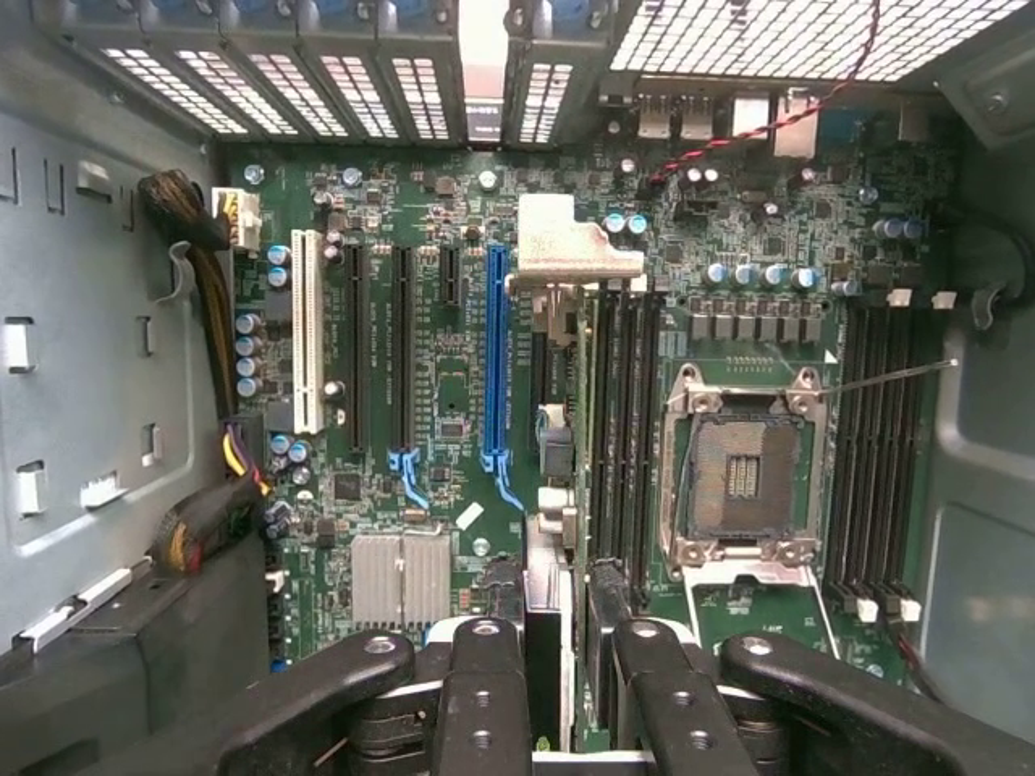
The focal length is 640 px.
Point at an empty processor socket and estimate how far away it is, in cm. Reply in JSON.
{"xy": [741, 469], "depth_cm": 29.5}
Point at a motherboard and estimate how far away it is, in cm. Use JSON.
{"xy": [429, 419], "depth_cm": 28.8}
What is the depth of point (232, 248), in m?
0.254
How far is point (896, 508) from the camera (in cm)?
29.7
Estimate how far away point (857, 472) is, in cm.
29.7
